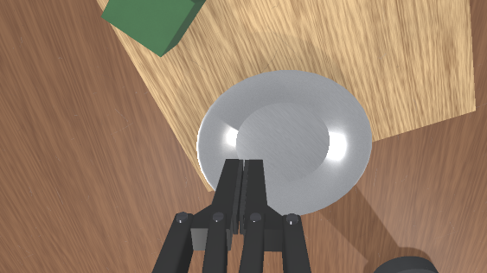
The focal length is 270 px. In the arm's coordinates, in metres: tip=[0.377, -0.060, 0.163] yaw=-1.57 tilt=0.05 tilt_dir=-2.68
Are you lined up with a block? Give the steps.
Block: at (152, 5)
Going straight down, the gripper lands at: (248, 97)
Offset right in the picture ≈ -0.065 m
Offset up in the picture ≈ 0.085 m
Picture right, in the arm's axes = (cos(yaw), sin(yaw)) = (cos(-1.57), sin(-1.57)) = (0.001, -1.000)
Picture up, in the arm's axes = (-sin(yaw), cos(yaw)) = (1.000, 0.001)
Move = offset right × picture right + offset up × picture up = -0.065 × (0.001, -1.000) + 0.085 × (1.000, 0.001) = (0.085, 0.065) m
Goal = tip + move = (0.377, -0.060) + (0.085, 0.065) = (0.462, 0.005) m
Distance to move = √(0.085² + 0.065²) = 0.107 m
Lined up (within 0.02 m)? 0.107 ≥ 0.02, so no
